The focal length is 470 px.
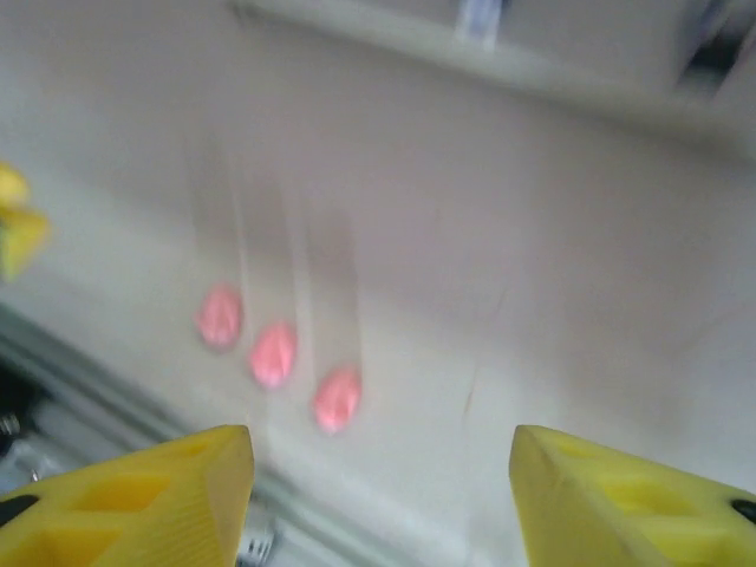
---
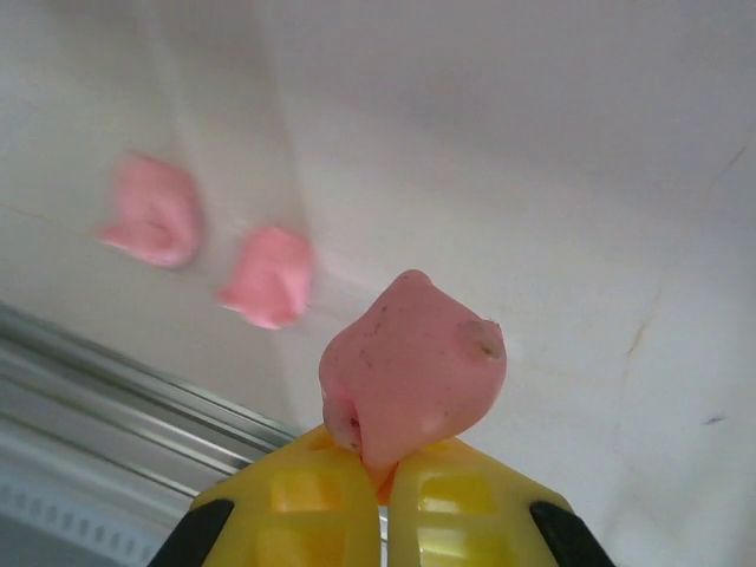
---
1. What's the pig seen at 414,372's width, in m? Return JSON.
{"result_m": 0.031}
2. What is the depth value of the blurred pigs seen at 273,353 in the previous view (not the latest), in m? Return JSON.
{"result_m": 0.351}
